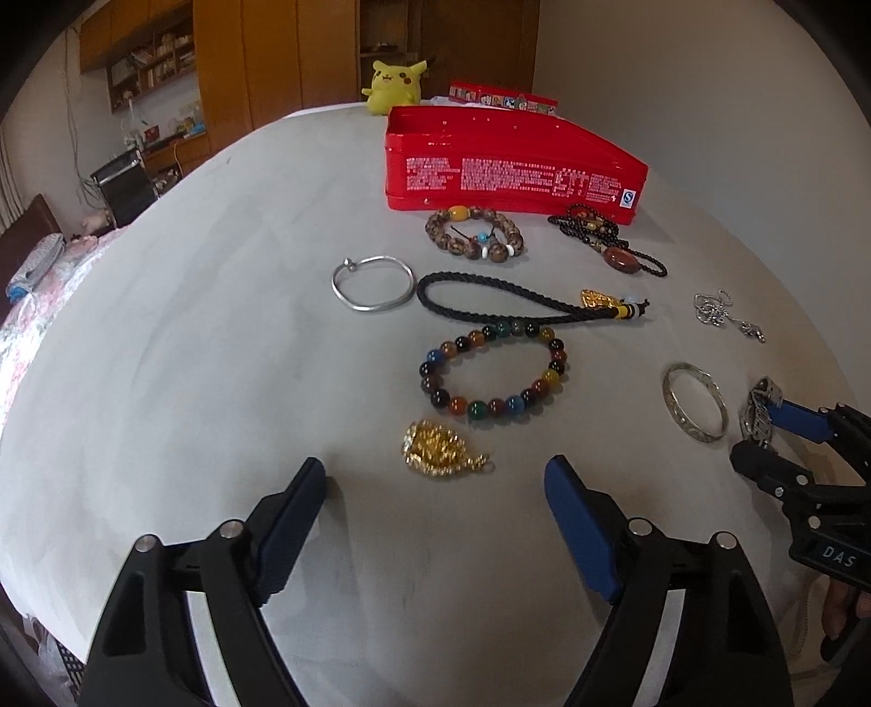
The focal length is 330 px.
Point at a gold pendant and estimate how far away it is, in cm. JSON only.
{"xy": [434, 450], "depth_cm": 11.8}
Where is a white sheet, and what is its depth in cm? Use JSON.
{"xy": [207, 359], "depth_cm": 14.6}
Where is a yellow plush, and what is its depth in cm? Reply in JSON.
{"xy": [394, 84], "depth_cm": 54.2}
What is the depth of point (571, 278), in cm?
19.9
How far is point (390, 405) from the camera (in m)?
0.136
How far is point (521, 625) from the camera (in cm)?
8.3
